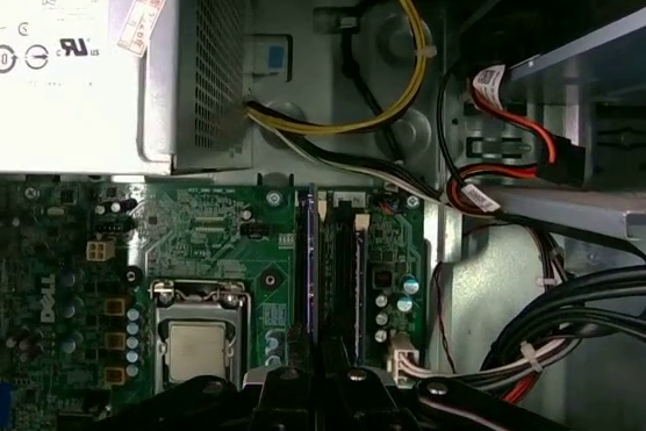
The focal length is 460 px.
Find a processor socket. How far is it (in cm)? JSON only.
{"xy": [202, 316], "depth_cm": 23.9}
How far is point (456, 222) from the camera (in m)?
0.245
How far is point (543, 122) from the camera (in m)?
0.245
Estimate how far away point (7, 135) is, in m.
0.105
